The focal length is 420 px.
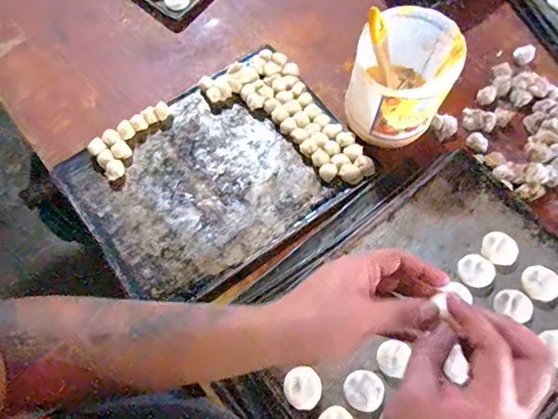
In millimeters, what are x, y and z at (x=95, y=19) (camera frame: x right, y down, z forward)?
(-369, -381, 837)

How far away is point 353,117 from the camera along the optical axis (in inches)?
26.69

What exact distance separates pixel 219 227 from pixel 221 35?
399mm

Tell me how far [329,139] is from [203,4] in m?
0.395

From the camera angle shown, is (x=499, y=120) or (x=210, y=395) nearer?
(x=210, y=395)

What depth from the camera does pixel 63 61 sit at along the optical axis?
0.808m

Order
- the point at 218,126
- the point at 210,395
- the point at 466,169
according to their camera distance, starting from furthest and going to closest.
the point at 218,126 → the point at 466,169 → the point at 210,395

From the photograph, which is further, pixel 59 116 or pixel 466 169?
pixel 59 116

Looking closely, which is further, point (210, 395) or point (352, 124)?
point (352, 124)

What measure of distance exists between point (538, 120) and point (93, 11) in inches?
34.19

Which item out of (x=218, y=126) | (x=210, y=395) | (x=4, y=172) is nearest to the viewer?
(x=210, y=395)

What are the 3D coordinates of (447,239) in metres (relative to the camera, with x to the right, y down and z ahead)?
(0.243, 0.044, 0.603)

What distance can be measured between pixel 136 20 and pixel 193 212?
0.434 m

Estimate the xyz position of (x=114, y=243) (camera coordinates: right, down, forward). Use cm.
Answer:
(-25.6, 5.2, 64.9)

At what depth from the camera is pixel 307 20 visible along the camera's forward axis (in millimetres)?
815

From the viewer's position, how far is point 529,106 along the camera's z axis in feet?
2.384

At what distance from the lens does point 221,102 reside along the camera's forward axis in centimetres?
72.5

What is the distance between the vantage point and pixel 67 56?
2.670 ft

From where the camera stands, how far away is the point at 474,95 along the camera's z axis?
0.747 m

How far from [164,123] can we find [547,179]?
0.644 m

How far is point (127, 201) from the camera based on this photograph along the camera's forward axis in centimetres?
67.5

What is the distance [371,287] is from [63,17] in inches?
33.35

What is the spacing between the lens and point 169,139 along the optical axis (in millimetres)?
716
